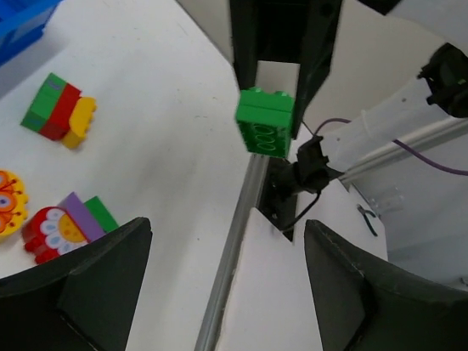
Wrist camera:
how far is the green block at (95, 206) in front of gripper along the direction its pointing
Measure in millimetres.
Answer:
132 millimetres from the fingertips.
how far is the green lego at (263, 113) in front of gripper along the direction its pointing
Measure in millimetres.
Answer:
74 millimetres from the fingertips.
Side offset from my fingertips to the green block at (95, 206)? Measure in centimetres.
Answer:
Roughly 15.0 centimetres to the left.
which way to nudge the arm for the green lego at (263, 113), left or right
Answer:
Hmm, right.
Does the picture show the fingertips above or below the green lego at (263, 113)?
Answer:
In the picture, the fingertips are below the green lego at (263, 113).
